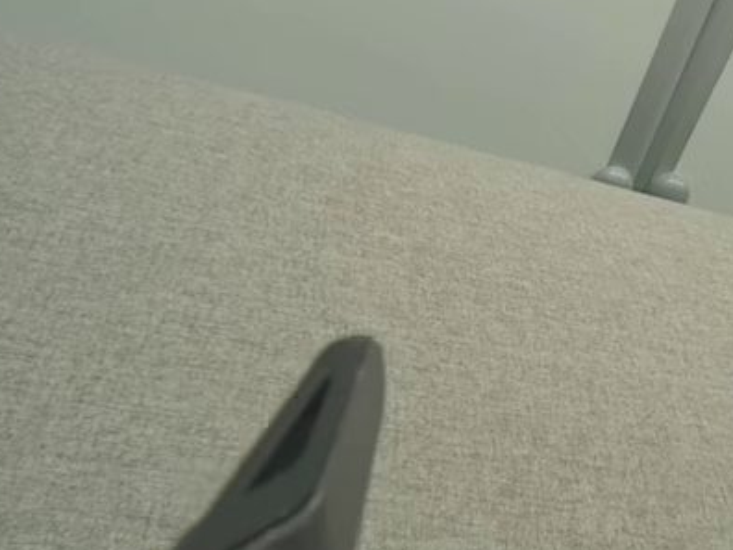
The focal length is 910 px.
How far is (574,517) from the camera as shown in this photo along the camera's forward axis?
8.96 inches

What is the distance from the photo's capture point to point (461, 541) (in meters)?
0.21

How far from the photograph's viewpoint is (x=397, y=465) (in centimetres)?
22.9

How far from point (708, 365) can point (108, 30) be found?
0.47 meters

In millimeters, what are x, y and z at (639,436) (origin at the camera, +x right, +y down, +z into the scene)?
(79, 47, 256)

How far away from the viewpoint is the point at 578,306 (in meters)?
0.30

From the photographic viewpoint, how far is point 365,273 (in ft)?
0.95

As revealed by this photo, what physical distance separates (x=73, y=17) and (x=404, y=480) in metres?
0.49

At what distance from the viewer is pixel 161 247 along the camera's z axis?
28.0cm

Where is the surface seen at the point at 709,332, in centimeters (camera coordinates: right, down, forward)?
(12.0, 2.0, 30.8)

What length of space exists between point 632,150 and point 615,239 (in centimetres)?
32.4

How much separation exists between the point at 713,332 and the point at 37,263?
8.42 inches

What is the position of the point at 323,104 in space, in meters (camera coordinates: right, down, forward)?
(-0.028, -0.114, 0.641)

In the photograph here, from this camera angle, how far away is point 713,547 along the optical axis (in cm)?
22.8

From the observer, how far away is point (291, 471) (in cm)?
9.0

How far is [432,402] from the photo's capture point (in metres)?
0.25
